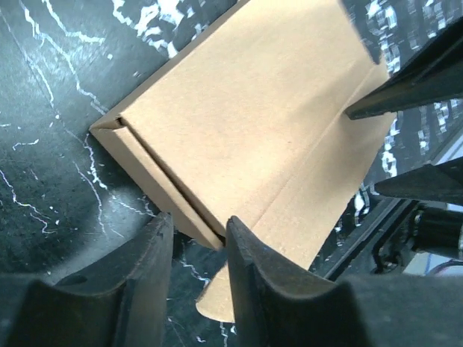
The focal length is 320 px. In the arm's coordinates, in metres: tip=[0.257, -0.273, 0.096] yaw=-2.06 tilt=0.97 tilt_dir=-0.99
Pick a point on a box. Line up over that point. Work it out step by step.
Box: pixel (231, 137)
Where the gripper would land: (133, 202)
Offset right in the picture ≈ 0.029 m
Offset up in the picture ≈ 0.039 m
Picture right, in the arm's axes = (cos(yaw), sin(yaw)) = (cos(-2.06), sin(-2.06)) = (-0.470, -0.883)
Picture up, in the arm's axes = (-sin(yaw), cos(yaw)) = (0.883, -0.470)
Move = offset right · picture right + offset up · picture up = 0.029 · (-0.470, -0.883) + 0.039 · (0.883, -0.470) = (0.021, -0.044) m
Target = tip + move = (0.257, -0.273) + (0.021, -0.044) = (0.278, -0.317) m
Length of the move = √(0.021² + (-0.044)²) = 0.049 m
Already lined up (within 0.02 m)? 0.049 ≥ 0.02, so no
